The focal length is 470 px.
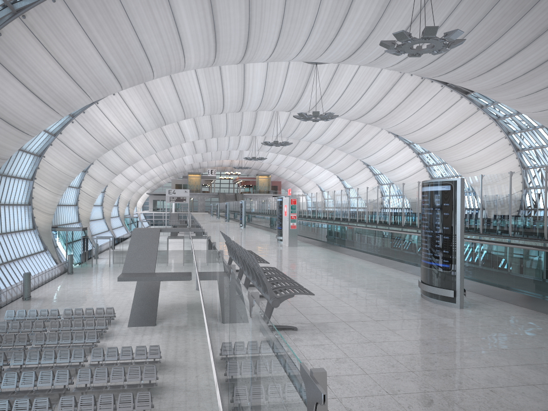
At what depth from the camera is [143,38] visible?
2573 centimetres

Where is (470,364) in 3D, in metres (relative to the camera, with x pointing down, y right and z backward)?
(1.47, 1.81, -4.39)

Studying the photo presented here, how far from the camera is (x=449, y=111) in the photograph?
47223 millimetres

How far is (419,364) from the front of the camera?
4.38 meters

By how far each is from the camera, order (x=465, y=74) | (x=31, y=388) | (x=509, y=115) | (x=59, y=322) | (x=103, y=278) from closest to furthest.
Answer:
(x=31, y=388) < (x=59, y=322) < (x=465, y=74) < (x=103, y=278) < (x=509, y=115)

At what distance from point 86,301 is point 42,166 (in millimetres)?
16099

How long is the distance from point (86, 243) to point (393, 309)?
157ft

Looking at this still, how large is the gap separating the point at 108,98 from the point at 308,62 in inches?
690

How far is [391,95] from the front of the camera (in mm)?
46346

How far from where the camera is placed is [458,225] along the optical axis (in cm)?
683

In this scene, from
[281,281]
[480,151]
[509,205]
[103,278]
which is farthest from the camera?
[480,151]

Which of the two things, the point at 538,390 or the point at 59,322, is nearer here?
the point at 538,390

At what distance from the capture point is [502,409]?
11.2 ft

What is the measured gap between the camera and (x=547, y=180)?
868cm

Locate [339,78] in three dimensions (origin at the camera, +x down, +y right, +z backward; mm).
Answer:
(-11837, 6131, -44385)

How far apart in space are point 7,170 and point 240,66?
2044 cm

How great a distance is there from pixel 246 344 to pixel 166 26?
2618 centimetres

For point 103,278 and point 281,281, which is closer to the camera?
point 281,281

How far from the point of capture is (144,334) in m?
23.7

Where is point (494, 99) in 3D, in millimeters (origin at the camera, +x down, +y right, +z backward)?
(-8627, 17928, -38543)

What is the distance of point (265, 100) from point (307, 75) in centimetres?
560

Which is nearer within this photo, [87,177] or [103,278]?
[103,278]

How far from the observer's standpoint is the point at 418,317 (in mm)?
6242
